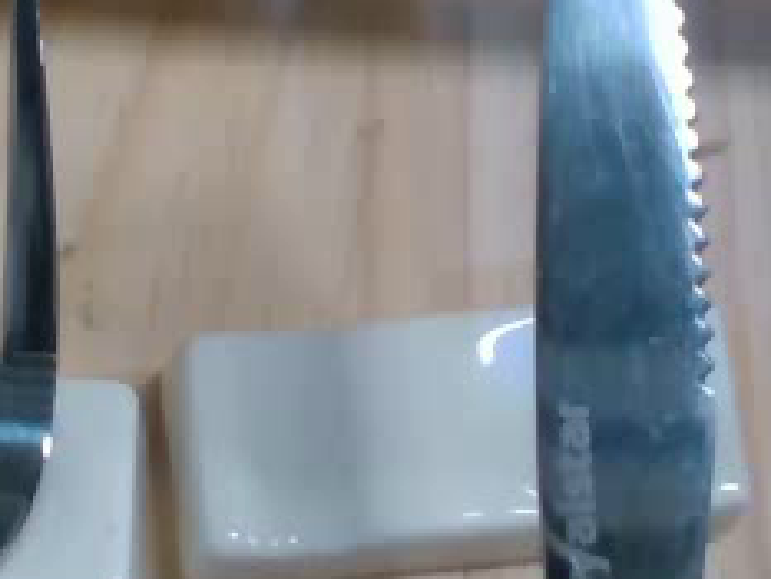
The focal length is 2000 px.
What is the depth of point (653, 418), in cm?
17.5
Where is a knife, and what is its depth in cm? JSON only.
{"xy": [623, 306], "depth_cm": 17.4}
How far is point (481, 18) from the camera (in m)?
0.292
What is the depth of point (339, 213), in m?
0.283
